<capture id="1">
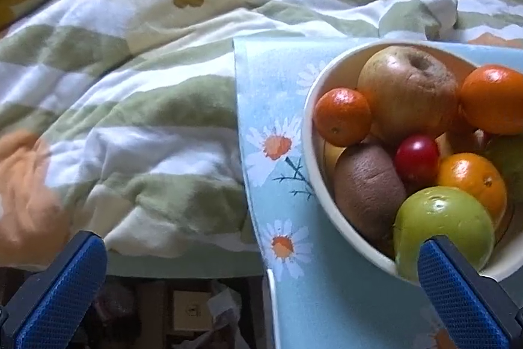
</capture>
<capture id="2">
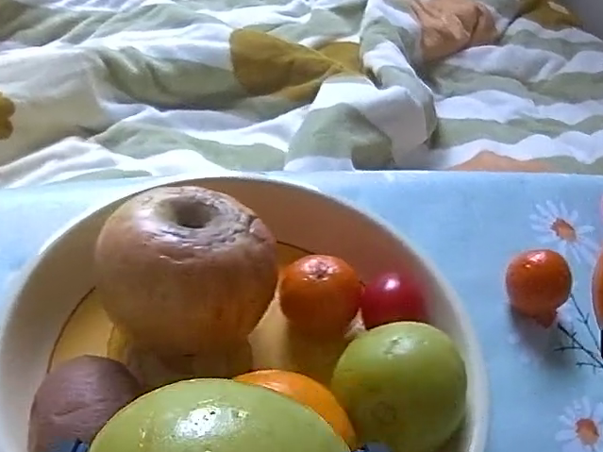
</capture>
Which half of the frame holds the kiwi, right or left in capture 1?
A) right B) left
A)
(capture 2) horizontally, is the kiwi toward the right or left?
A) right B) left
B)
